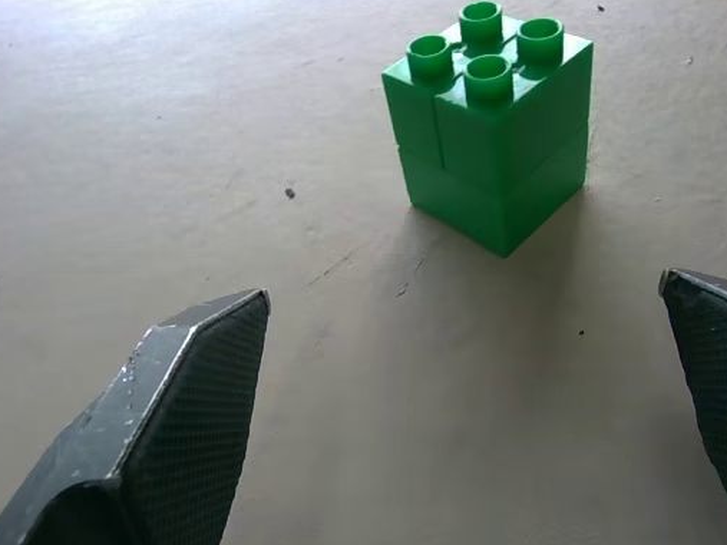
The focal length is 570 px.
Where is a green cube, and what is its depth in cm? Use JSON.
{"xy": [486, 126], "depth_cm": 11.3}
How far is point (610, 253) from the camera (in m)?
0.133
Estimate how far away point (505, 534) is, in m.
0.096
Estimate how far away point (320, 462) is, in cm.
10.8
